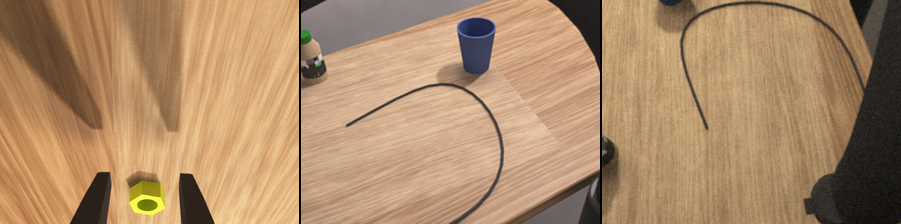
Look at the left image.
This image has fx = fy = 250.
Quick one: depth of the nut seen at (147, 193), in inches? About 5.8 inches.
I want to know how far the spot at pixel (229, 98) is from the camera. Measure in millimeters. 117 millimeters.
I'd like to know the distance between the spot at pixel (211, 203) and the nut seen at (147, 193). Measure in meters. They're about 0.048 meters apart.
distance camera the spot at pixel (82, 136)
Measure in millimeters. That's 133 millimeters.
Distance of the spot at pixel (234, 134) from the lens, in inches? Roughly 5.1 inches.
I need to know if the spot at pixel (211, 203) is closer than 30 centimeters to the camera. yes
